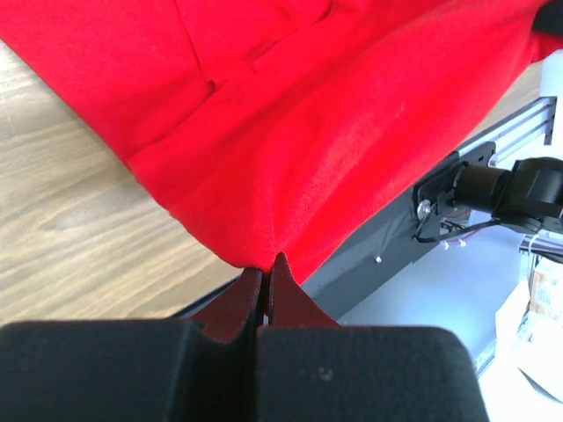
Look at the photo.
which is deeper point (x=525, y=104) or point (x=515, y=163)
Answer:
It would be point (x=525, y=104).
Please tell me the depth of point (x=333, y=177) as seen from the camera. [millimetres] A rough figure will do.
Answer:
It's 154 millimeters away.
What's the camera depth reading for point (x=405, y=62)? [millimetres] A rough figure will do.
Answer:
175 millimeters.
Distance from point (x=285, y=22) to point (x=525, y=104)? [millimetres] A rough figure will do.
Answer:
I'd say 518 millimeters.
From the camera, how far is point (x=171, y=229)? [millimetres] A rough figure will do.
Answer:
It's roughly 271 millimeters from the lens.
